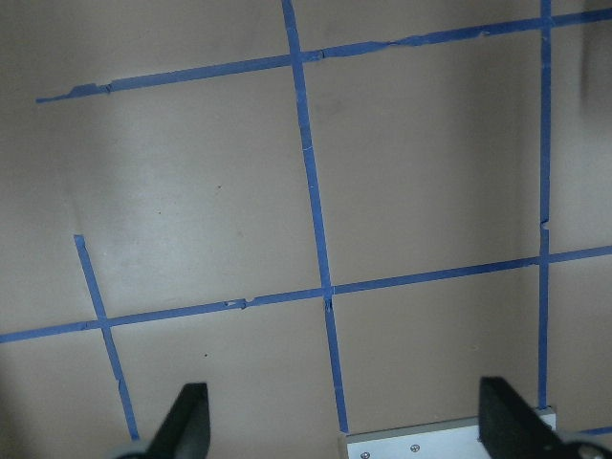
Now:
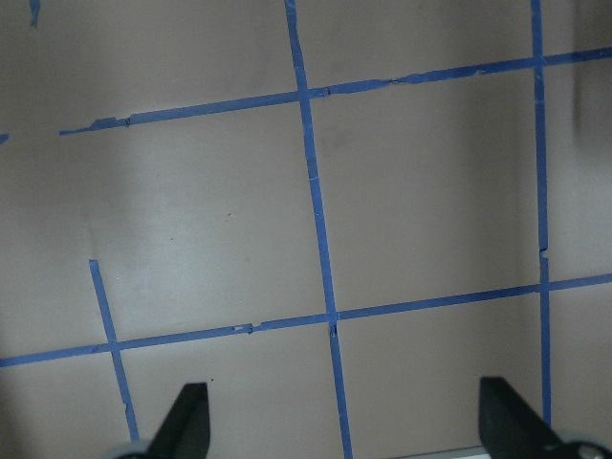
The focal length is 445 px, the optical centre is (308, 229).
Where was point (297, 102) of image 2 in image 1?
[290, 67]
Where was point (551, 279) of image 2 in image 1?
[551, 251]
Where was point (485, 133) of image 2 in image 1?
[488, 99]
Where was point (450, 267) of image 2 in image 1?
[449, 240]
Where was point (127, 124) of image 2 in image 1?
[109, 91]
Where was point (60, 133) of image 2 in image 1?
[37, 101]
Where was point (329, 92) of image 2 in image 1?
[323, 55]
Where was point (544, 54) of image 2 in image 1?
[552, 13]
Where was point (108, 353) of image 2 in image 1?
[98, 330]
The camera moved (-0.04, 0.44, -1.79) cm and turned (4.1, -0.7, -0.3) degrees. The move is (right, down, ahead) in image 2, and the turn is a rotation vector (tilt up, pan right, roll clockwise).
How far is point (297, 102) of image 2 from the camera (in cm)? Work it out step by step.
Match in image 1: (290, 67)
Lens distortion: small
Corrected for the turn = (290, 67) rotated by (-4.1, 0.7, 0.3) degrees = (297, 102)
Shift in x = 297 - 297 = 0 px, too small to triangulate
Estimated depth ~ 45.2 cm
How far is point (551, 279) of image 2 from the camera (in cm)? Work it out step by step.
Match in image 1: (551, 251)
Lens distortion: small
Corrected for the turn = (551, 251) rotated by (-4.1, 0.7, 0.3) degrees = (559, 285)
Shift in x = 559 - 551 = 8 px, too small to triangulate
Estimated depth ~ 49.5 cm
